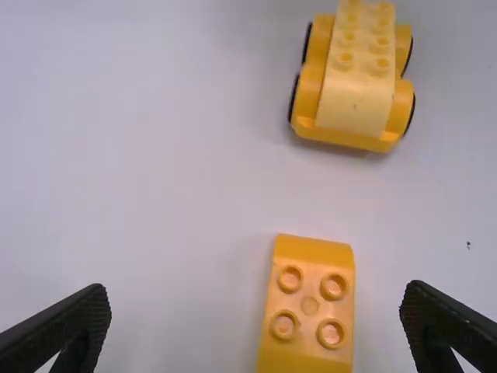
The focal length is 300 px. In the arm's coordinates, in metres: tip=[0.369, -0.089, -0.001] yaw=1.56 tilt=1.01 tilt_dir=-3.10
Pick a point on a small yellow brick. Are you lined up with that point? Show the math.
Small yellow brick: pixel (309, 314)
Where the gripper would land if it went straight down: (260, 308)
Gap right in the picture ~ 0.017 m
Gap up in the picture ~ -0.002 m
Picture right, in the arm's axes = (cos(yaw), sin(yaw)) = (cos(1.56), sin(1.56)) = (0.011, 1.000)
Picture up, in the arm's axes = (-sin(yaw), cos(yaw)) = (-1.000, 0.011)
Move = gap right * picture right + gap up * picture up = 0.017 * (0.011, 1.000) + (-0.002) * (-1.000, 0.011) = (0.002, 0.017) m
Target = tip + move = (0.369, -0.089) + (0.002, 0.017) = (0.371, -0.072) m
Length of the move = sqrt(0.002**2 + 0.017**2) = 0.017 m
Lined up (within 0.02 m)? 0.017 < 0.02, so yes
